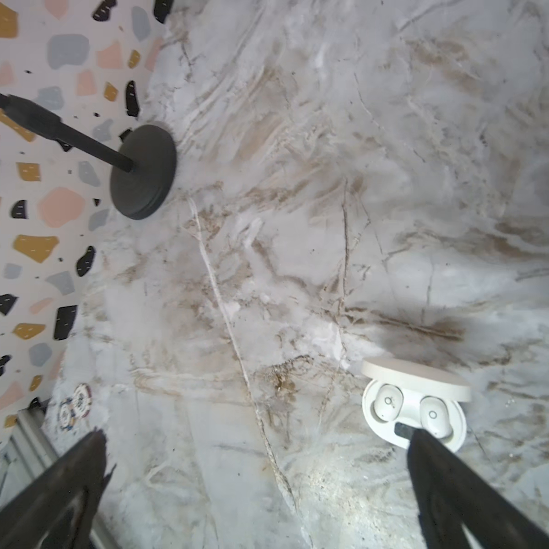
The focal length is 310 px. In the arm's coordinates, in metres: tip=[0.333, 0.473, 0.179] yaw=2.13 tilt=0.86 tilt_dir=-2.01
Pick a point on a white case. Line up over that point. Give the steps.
White case: pixel (419, 376)
Where the gripper would land: (366, 395)
Offset right in the image ≈ 0.035 m
Offset up in the image ≈ 0.015 m
Image right, in the arm's axes = (cos(yaw), sin(yaw)) = (cos(2.13), sin(2.13)) = (-0.531, 0.848)
Image up, in the arm's axes = (-sin(yaw), cos(yaw)) = (-0.848, -0.531)
Move = offset right * image right + offset up * image up = 0.035 * (-0.531, 0.848) + 0.015 * (-0.848, -0.531) = (-0.031, 0.022) m
New position = tip + move = (0.333, 0.473) + (-0.031, 0.022) = (0.302, 0.495) m
Length of the move = sqrt((-0.031)^2 + 0.022^2) = 0.038 m
Lined up before moving (within 0.02 m)? 0.038 >= 0.02, so no
